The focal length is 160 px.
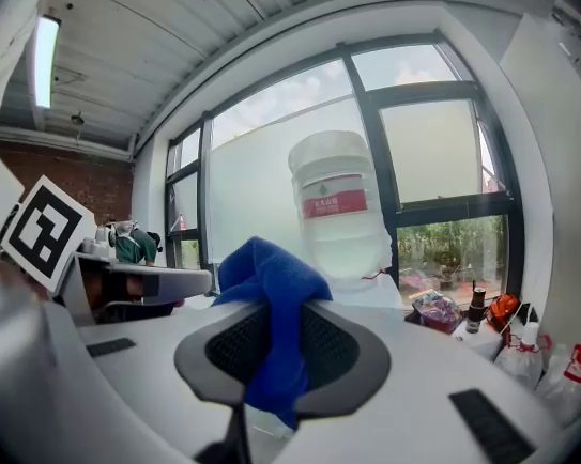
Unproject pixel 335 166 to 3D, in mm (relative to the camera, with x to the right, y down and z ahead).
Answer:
(118, -171, 394)

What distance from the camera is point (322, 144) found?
1.335ft

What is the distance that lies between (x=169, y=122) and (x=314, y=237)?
2.51 metres

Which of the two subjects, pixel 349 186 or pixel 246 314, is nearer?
pixel 246 314

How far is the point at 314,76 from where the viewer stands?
105.8 cm

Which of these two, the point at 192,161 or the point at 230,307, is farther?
the point at 192,161

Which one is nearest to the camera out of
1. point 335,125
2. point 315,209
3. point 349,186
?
point 349,186

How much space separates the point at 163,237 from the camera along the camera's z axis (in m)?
1.97

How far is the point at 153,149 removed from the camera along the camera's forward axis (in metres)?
1.75

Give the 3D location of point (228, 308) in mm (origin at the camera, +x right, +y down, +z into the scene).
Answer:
(-34, 42, 82)

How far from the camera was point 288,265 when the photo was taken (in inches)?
4.13

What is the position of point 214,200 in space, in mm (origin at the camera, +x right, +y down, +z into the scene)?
(-809, -328, 1605)

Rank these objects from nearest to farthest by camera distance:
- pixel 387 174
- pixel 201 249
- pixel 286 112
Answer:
pixel 387 174 → pixel 286 112 → pixel 201 249

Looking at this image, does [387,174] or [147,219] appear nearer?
[387,174]

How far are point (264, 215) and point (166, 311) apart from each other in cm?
121.7

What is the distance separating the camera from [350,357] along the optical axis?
0.06 m

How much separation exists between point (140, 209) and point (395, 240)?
3093 mm

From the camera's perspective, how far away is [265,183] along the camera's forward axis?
131.3 cm

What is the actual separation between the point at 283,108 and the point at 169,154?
6.381 ft

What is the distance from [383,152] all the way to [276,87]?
4.025 feet

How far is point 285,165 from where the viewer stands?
1227 millimetres

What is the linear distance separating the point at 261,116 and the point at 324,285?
1.69 m

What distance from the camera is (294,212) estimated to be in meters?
1.21
